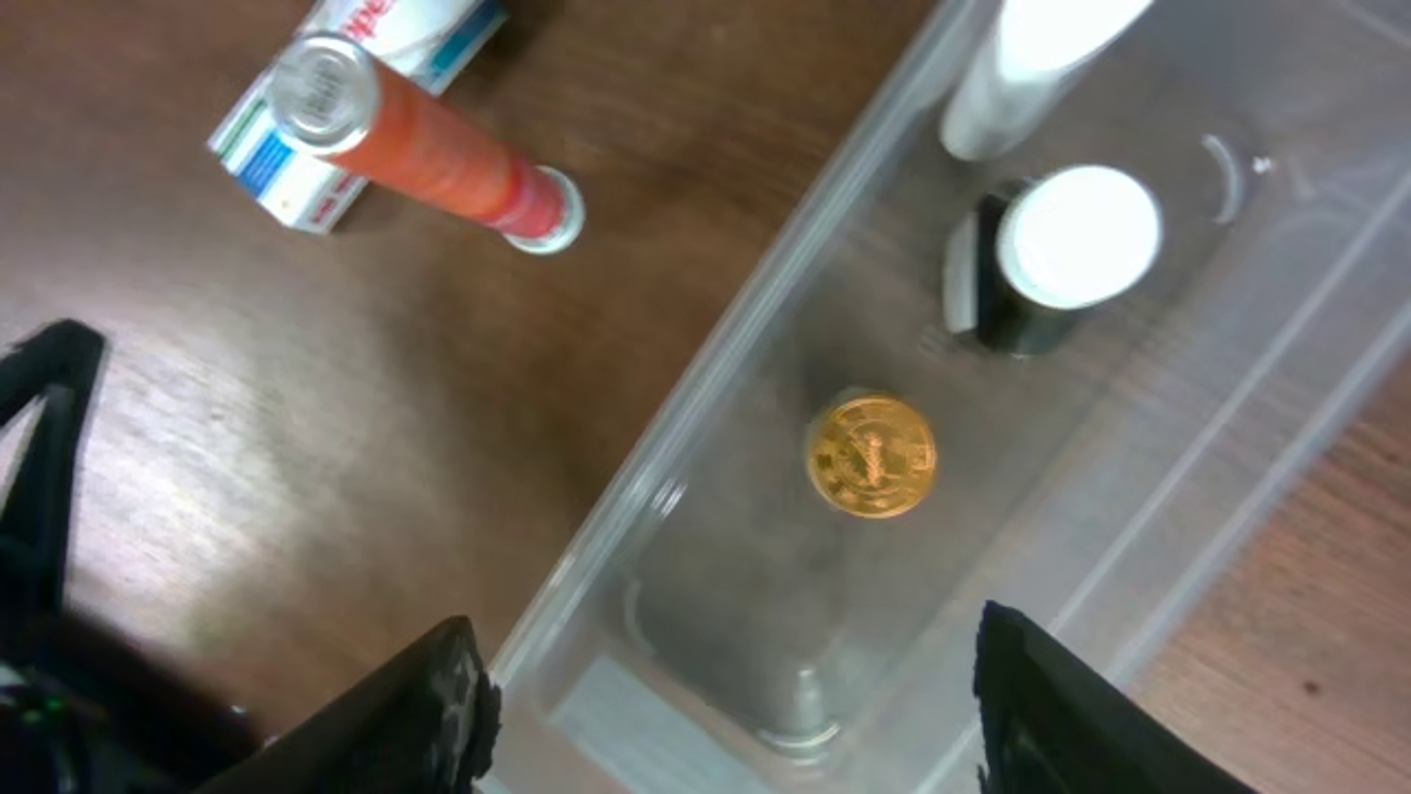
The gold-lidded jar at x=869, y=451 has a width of 0.04 m.
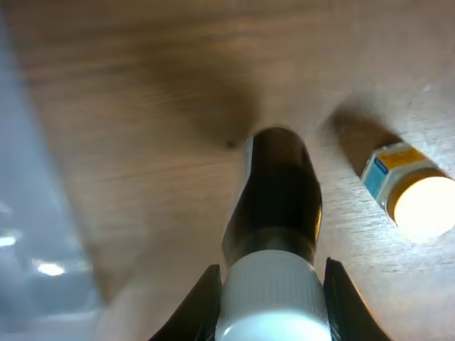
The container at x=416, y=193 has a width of 0.04 m.
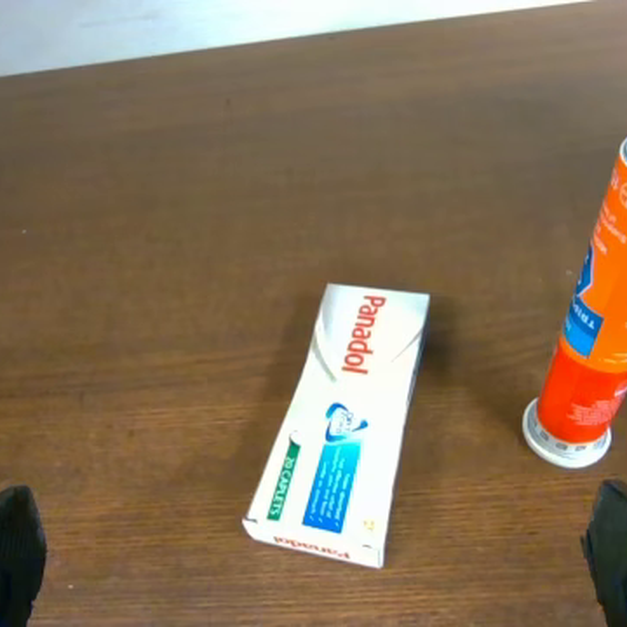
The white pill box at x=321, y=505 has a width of 0.05 m.
